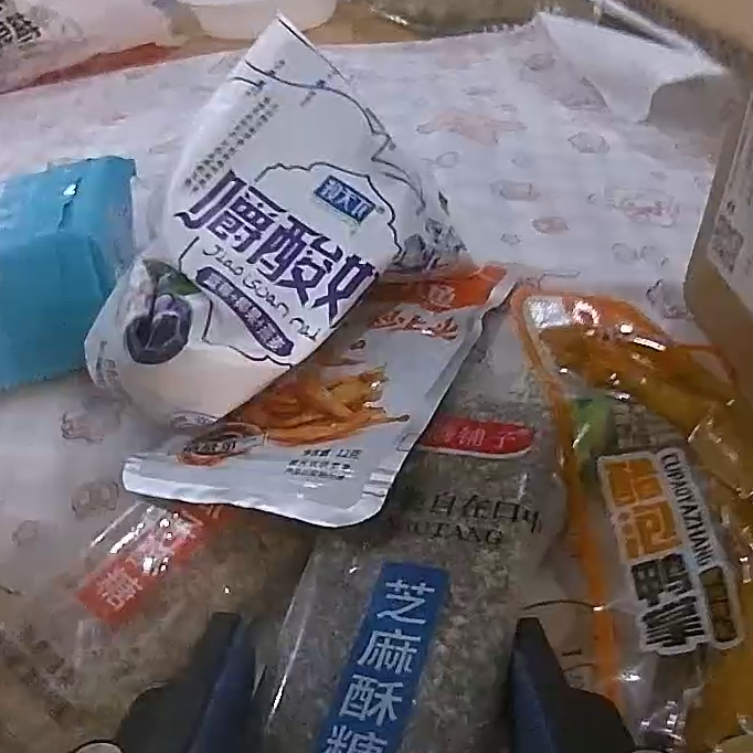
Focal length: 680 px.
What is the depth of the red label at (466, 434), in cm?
14.6
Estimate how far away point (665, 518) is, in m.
0.136
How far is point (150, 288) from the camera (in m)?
0.154
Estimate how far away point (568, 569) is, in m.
0.142
